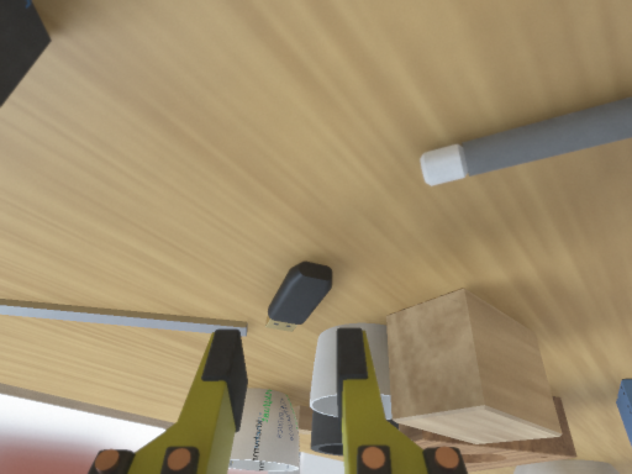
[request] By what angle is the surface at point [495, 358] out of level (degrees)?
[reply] 90 degrees
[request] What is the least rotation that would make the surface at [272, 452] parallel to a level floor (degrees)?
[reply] 89 degrees
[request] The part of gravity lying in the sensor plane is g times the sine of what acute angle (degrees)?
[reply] 55 degrees
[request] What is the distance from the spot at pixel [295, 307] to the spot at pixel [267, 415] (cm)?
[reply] 14 cm
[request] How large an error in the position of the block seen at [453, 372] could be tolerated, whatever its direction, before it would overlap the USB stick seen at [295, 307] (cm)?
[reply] 3 cm
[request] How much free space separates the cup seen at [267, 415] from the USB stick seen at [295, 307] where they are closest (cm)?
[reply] 11 cm
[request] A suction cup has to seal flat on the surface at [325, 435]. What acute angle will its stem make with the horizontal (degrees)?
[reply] 0 degrees
